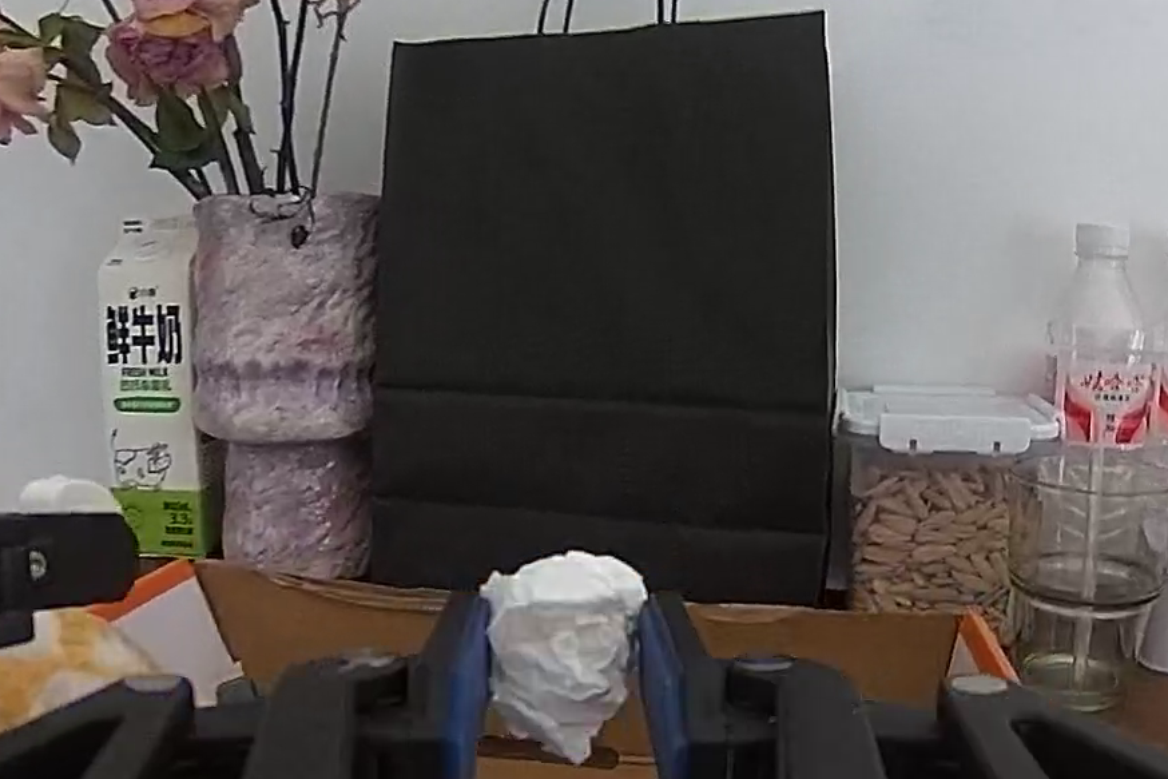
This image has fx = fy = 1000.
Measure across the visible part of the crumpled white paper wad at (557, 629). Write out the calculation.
True size ~ 2.9 cm
Opposite edges: (536, 741), (572, 551)
Apparent size = sqrt((572 - 536)**2 + (741 - 551)**2) = 193 px
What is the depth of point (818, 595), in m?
0.49
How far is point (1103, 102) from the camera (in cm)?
51.7
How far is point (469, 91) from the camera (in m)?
0.53
